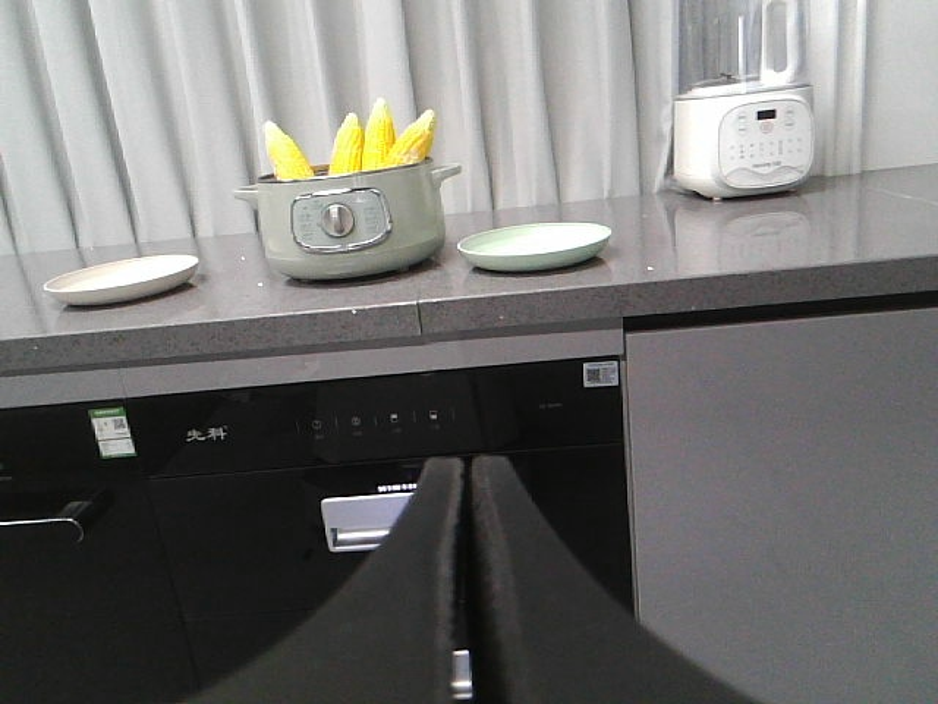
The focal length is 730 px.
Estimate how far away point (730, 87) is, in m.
1.19
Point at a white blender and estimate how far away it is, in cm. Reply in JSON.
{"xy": [743, 118], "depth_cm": 114.5}
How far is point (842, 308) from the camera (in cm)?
80.3
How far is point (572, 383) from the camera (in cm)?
87.4
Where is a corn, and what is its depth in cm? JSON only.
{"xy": [287, 162], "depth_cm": 99.5}
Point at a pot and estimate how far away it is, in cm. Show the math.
Position in the image: (362, 223)
Endpoints: (259, 228), (441, 214)
Apparent span = √((441 − 259)² + (228 − 214)²) = 183 px
Physical span ≈ 23.7 cm
Depth = focal length × physical span / apparent span = 730 × 23.7 / 183 = 94.5 cm
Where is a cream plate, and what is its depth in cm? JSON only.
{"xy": [138, 285], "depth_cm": 94.1}
